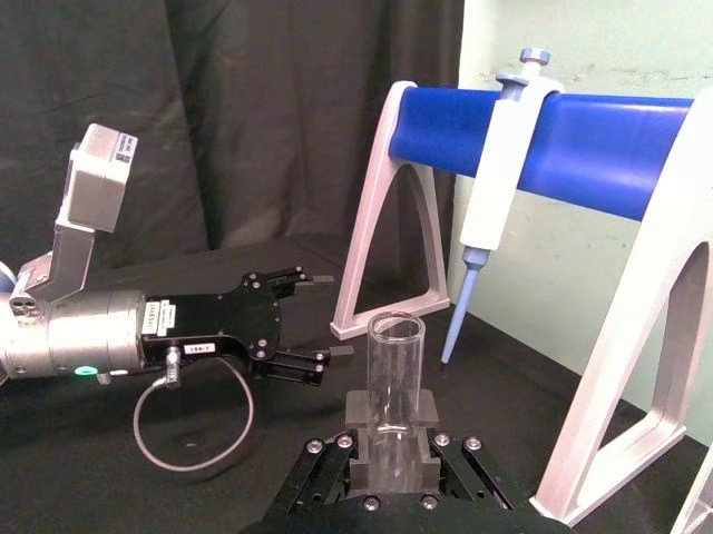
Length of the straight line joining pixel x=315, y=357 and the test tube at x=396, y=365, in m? 0.195 metres.
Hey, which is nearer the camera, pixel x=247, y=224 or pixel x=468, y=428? Pixel x=468, y=428.
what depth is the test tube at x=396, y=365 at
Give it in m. 0.140 metres.
